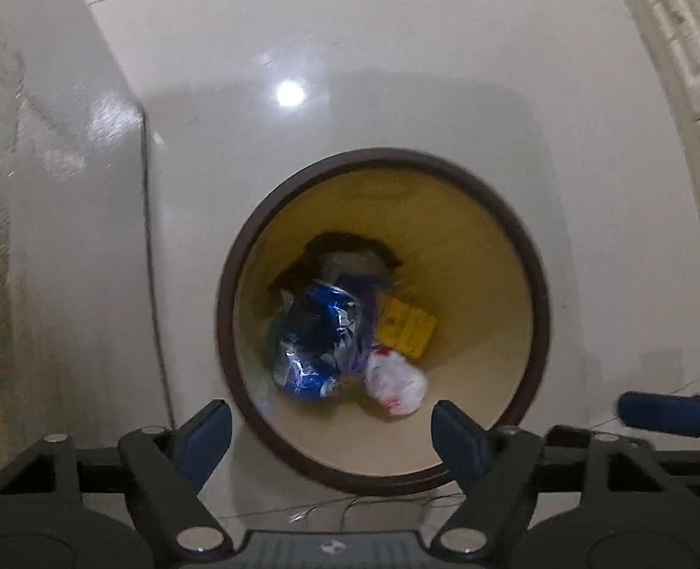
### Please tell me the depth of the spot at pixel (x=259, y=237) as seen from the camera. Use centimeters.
29.0 centimetres

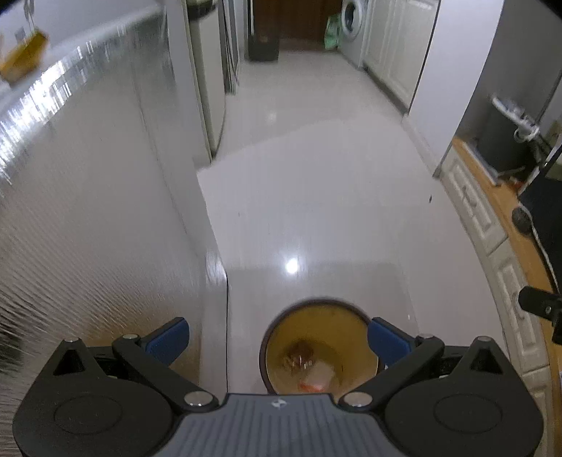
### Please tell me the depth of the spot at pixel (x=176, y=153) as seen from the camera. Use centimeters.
33.6 centimetres

